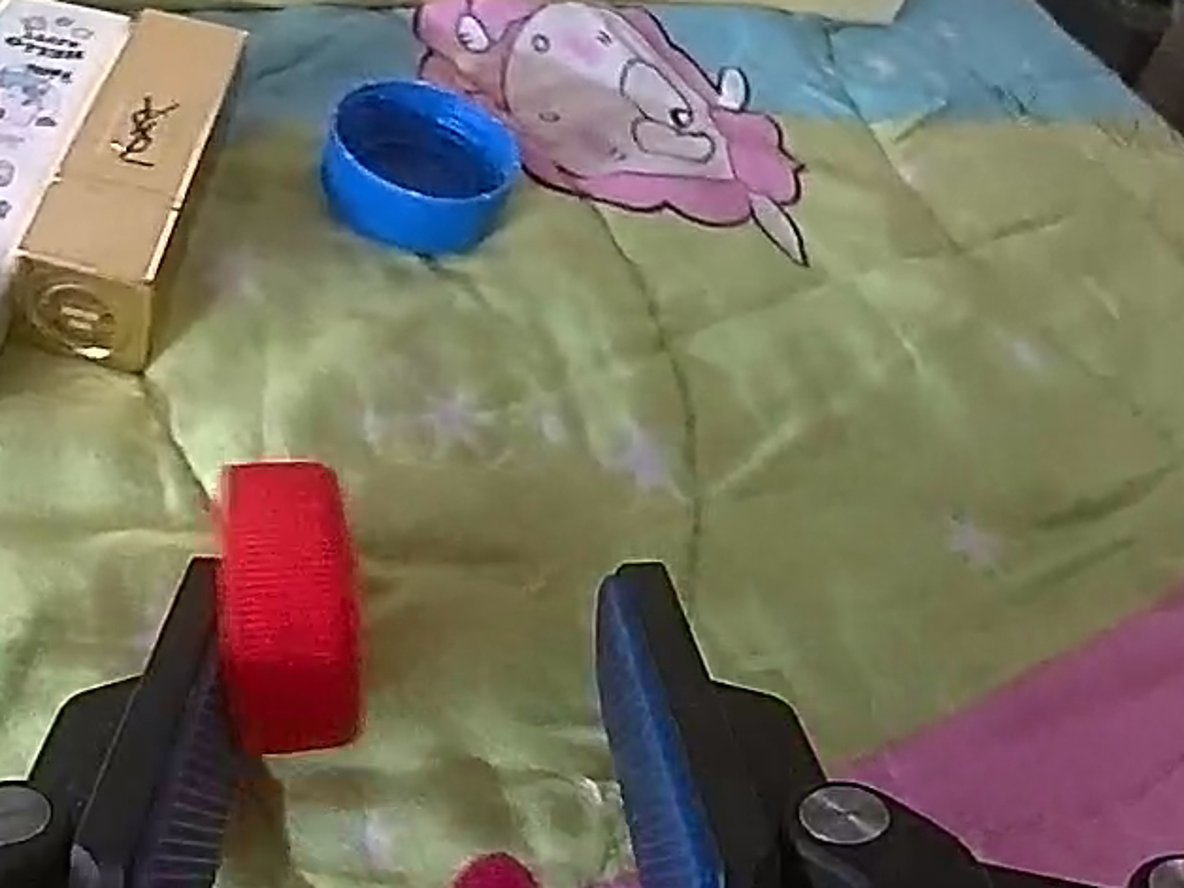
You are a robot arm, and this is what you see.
To get the red cap located at <289, 628> to the gold box located at <129, 185>, which way does it have to go in the frame: down or up? Format: JSON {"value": "up"}
Is the red cap located at <289, 628> over 0.03 m wide? Format: JSON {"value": false}
Which horizontal direction must the red cap located at <289, 628> itself travel to be centred in the picture? Format: JSON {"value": "right"}
